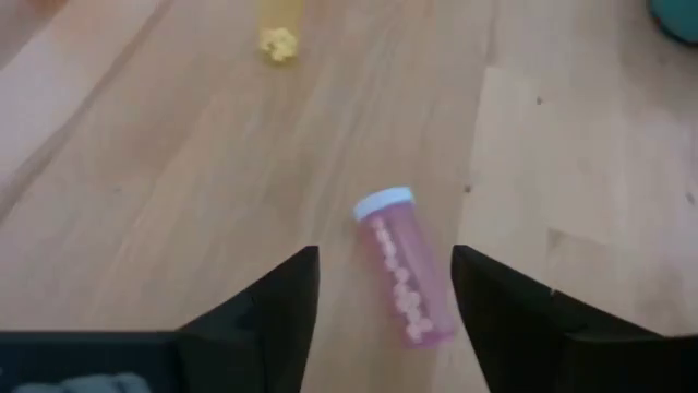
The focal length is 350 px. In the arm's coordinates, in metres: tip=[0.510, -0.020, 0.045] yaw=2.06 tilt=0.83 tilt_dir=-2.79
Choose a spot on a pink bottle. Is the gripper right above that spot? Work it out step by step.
Pink bottle: pixel (400, 280)
Spot straight below the gripper: (358, 291)
Gap right in the picture ≈ 0.018 m
Gap up in the picture ≈ 0.005 m
Picture right, in the arm's axes = (cos(yaw), sin(yaw)) = (cos(2.06), sin(2.06)) = (-0.470, 0.883)
Picture up, in the arm's axes = (-sin(yaw), cos(yaw)) = (-0.883, -0.470)
Move = gap right * picture right + gap up * picture up = 0.018 * (-0.470, 0.883) + 0.005 * (-0.883, -0.470) = (-0.013, 0.014) m
New position = tip + move = (0.510, -0.020) + (-0.013, 0.014) = (0.497, -0.006) m
Length of the move = sqrt((-0.013)^2 + 0.014^2) = 0.019 m
Lined up (within 0.02 m)? 0.019 < 0.02, so yes
